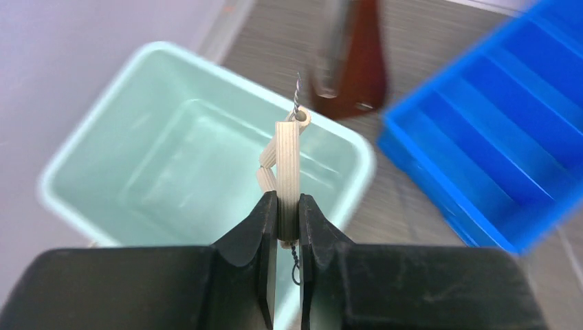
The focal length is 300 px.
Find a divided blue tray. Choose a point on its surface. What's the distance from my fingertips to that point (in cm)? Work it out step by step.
Where the fingertips would meet: pixel (285, 202), depth ~ 14.9 cm
Divided blue tray: pixel (482, 135), depth ~ 35.4 cm
Forward = object depth - fingertip depth = 35.4 - 14.9 = 20.5 cm
Right of the fingertips ~ 23.3 cm
Down from the fingertips ~ -5.4 cm
Total distance = sqrt(forward**2 + right**2 + down**2) = sqrt(20.5**2 + 23.3**2 + (-5.4)**2) = 31.5 cm
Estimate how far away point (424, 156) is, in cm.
33.1
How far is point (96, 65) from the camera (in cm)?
37.9
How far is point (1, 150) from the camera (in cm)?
31.6
